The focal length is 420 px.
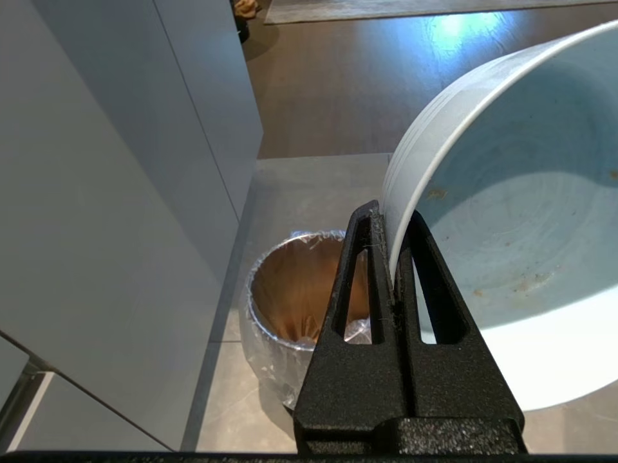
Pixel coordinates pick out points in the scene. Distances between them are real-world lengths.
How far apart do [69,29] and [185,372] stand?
441mm

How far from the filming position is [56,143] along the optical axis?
0.398 meters

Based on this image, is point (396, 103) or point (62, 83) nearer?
point (62, 83)

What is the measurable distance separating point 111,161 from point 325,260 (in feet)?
1.017

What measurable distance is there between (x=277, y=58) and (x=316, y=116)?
393 mm

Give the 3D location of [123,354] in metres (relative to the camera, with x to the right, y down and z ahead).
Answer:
(-0.206, 0.138, 0.486)

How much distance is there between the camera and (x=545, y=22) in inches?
57.90

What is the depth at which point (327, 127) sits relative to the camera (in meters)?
1.191

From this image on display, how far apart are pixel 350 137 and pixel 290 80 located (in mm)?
371

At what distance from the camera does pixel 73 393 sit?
1.381 feet

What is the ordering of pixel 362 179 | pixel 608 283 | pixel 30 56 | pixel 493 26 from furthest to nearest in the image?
pixel 493 26 > pixel 362 179 > pixel 30 56 > pixel 608 283

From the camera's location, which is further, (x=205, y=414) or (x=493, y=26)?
(x=493, y=26)

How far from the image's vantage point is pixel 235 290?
0.860m

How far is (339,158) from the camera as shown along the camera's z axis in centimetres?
109.7

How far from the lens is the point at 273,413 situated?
70.5 centimetres

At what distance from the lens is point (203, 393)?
0.733 m

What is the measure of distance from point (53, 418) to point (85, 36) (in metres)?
0.363

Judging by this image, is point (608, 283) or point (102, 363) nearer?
point (608, 283)

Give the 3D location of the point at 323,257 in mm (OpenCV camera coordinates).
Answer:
(23, 39, 626)

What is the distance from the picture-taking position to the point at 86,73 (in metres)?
0.435

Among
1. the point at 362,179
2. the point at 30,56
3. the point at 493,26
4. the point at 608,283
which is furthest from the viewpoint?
the point at 493,26

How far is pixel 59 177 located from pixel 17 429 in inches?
8.49

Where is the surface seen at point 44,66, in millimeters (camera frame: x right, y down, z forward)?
(-229, -143, 387)
